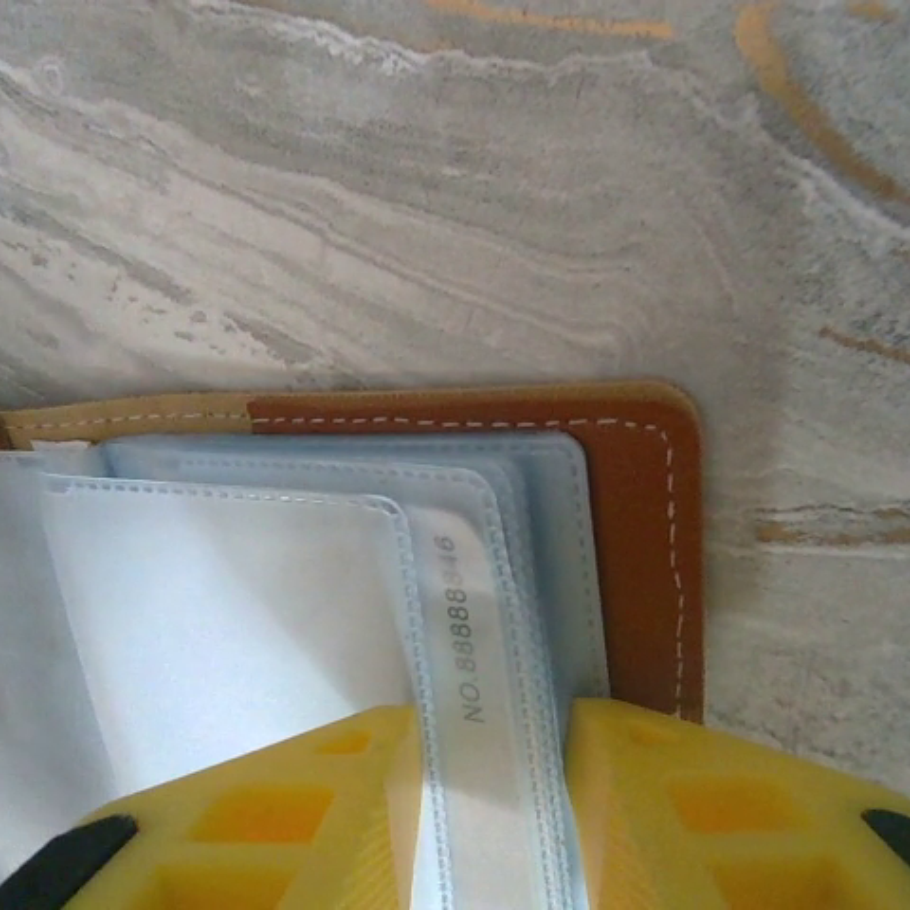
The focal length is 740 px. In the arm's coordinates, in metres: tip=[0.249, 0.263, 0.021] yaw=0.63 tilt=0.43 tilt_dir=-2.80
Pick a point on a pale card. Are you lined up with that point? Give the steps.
Pale card: at (461, 656)
Spot straight below the gripper: (500, 736)
Gap right in the image ≈ -0.002 m
Gap up in the image ≈ 0.014 m
Image right, in the arm's axes = (cos(yaw), sin(yaw)) = (cos(0.63), sin(0.63)) = (0.808, 0.589)
Image up, in the arm's axes = (-sin(yaw), cos(yaw)) = (-0.589, 0.808)
Move = gap right * image right + gap up * image up = -0.002 * (0.808, 0.589) + 0.014 * (-0.589, 0.808) = (-0.010, 0.010) m
Target = tip + move = (0.249, 0.263) + (-0.010, 0.010) = (0.239, 0.273) m
Length of the move = sqrt((-0.010)^2 + 0.010^2) = 0.014 m
Lined up (within 0.02 m)? 0.014 < 0.02, so yes
